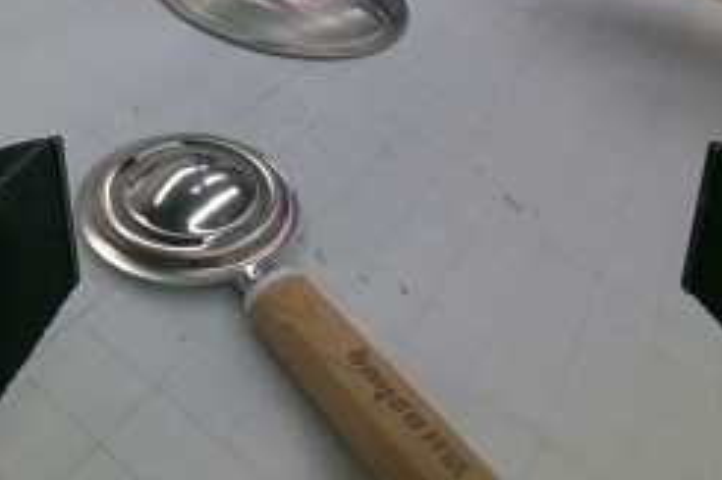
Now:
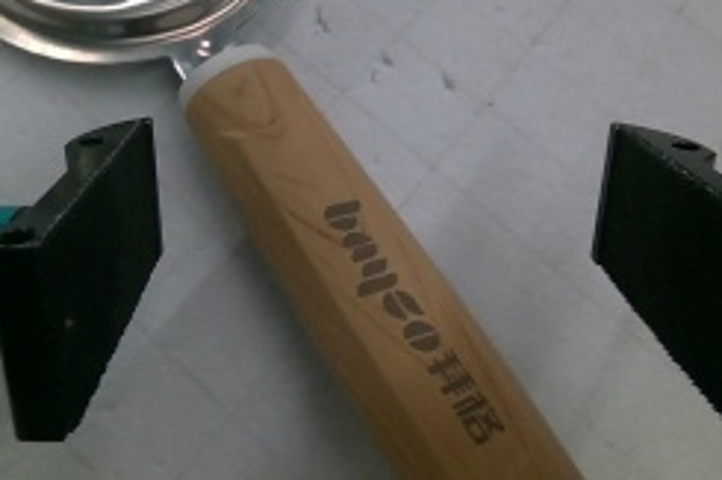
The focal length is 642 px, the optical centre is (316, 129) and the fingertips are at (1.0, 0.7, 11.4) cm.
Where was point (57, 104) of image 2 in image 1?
[163, 313]
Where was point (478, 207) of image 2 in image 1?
[434, 366]
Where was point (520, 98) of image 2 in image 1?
[449, 297]
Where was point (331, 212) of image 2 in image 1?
[351, 356]
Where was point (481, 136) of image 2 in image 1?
[429, 322]
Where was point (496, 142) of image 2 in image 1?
[439, 325]
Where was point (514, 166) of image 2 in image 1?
[452, 339]
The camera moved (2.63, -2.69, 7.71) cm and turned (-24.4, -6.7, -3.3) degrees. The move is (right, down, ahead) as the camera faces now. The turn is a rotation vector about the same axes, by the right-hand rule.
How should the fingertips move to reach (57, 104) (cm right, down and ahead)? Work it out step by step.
Same point in image 1: (163, 313)
Lens distortion: small
Corrected for the turn = (163, 313) rotated by (24.4, 6.7, 3.3) degrees = (242, 27)
Parallax in x = 242 - 57 = 185 px
Pixels from centre = 242 - 316 = -74 px
Depth = (focal length * move right - pixels from centre * move ahead) / parallax = (642 * 2.63 - (-74) * 7.71) / 185 = (1688.46 - (-570.54)) / 185 = 2259 / 185 = 12.2 cm
Right of the camera = (x - centre x) * depth / focal length = (57 - 316) * 12.2 / 642 = -4.9 cm
Down from the camera = (y - centre y) * depth / focal length = (104 - 129) * 12.2 / 642 = -0.5 cm
Offset = (right, down, depth) - fingertips = (-4.9, -0.5, 12.2) - (1.0, 0.7, 11.4) = (-5.9, -1.2, 0.8) cm
If I closed now, would that point be between the fingertips? no
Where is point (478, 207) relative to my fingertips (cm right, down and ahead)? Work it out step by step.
Same point in image 1: (434, 366)
Lens distortion: small
Corrected for the turn = (434, 366) rotated by (24.4, 6.7, 3.3) degrees = (499, 93)
Parallax in y = 93 - 207 = -114 px
Pixels from centre = 93 - 129 = -36 px
Depth = (focal length * move down - pixels from centre * move ahead) / parallax = (642 * (-2.69) - (-36) * 7.71) / (-114) = (-1726.98 - (-277.56)) / (-114) = -1449.42 / (-114) = 12.7 cm
Right of the camera = (x - centre x) * depth / focal length = (478 - 316) * 12.7 / 642 = 3.2 cm
Down from the camera = (y - centre y) * depth / focal length = (207 - 129) * 12.7 / 642 = 1.5 cm
Offset = (right, down, depth) - fingertips = (3.2, 1.5, 12.7) - (1.0, 0.7, 11.4) = (2.2, 0.8, 1.3) cm
If I closed now, would that point be between the fingertips? maybe
